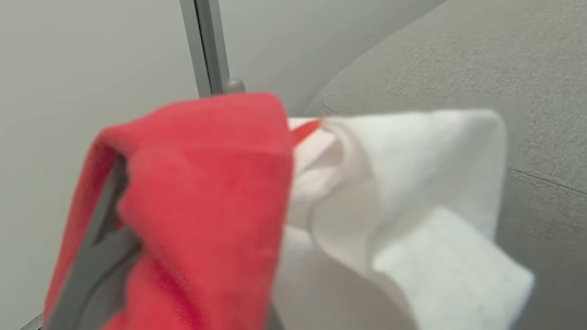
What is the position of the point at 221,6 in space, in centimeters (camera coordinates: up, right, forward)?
(24.3, -10.7, 79.7)

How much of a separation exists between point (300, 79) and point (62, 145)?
0.488m

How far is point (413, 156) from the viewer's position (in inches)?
3.30

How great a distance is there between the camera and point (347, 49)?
1.083 m

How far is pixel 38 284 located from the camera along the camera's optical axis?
2.245 ft

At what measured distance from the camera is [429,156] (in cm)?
8.4

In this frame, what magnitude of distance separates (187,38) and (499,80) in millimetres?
422

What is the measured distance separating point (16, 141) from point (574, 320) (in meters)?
0.574

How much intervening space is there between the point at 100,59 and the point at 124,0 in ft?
0.275

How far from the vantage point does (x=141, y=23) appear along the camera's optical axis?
0.688 meters

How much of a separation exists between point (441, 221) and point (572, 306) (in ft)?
1.383

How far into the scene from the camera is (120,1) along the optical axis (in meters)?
0.651

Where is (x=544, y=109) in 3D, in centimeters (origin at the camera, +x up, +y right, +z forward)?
(4.7, 20.5, 49.1)

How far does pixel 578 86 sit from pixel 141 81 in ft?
1.633

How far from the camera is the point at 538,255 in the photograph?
455mm

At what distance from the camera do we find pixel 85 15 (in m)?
0.619

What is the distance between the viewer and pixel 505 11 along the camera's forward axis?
25.75 inches

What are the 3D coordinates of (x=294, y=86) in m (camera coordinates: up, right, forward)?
(0.145, 0.001, 1.000)
